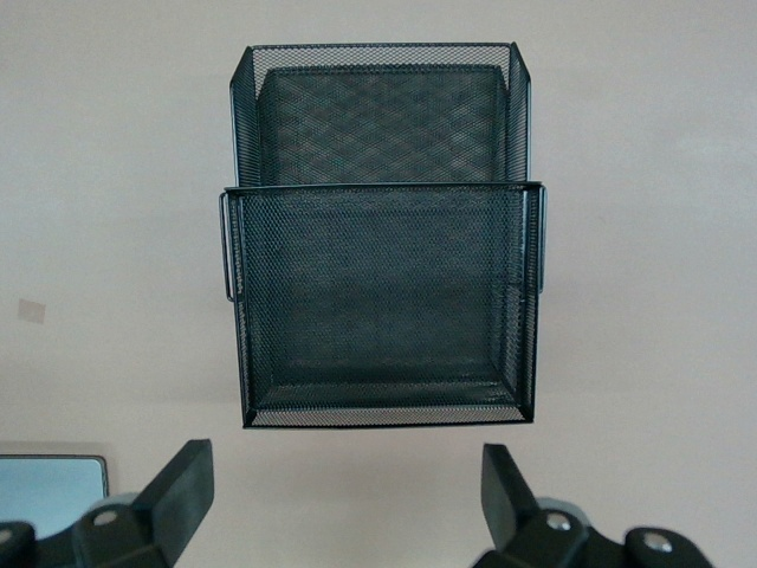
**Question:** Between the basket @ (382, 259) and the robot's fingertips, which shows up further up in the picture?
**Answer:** The basket @ (382, 259) is further up in the picture.

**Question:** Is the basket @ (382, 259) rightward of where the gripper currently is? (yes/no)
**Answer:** yes

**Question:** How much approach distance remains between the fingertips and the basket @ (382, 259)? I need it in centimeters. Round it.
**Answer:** 36 cm in the pointing direction.

